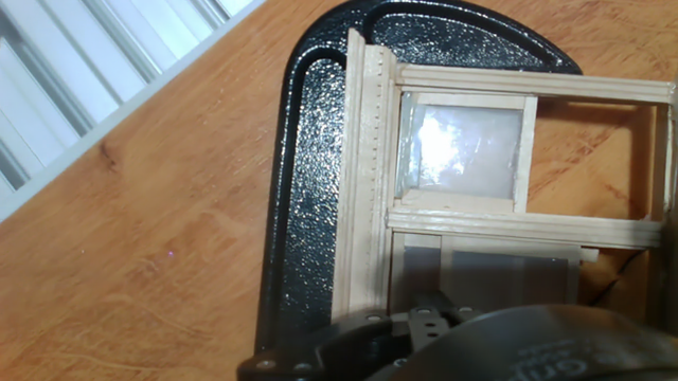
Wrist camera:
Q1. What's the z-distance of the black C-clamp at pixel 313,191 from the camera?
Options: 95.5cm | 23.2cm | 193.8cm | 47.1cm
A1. 23.2cm

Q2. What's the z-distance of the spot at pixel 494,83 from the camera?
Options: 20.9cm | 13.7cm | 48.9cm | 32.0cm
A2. 20.9cm

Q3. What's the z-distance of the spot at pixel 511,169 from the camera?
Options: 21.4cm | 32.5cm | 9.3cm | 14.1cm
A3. 21.4cm

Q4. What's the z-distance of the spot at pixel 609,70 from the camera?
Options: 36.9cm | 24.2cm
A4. 24.2cm

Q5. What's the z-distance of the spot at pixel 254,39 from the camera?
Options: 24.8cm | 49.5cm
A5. 24.8cm

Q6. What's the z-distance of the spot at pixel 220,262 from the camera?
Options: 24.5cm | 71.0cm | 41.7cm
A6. 24.5cm

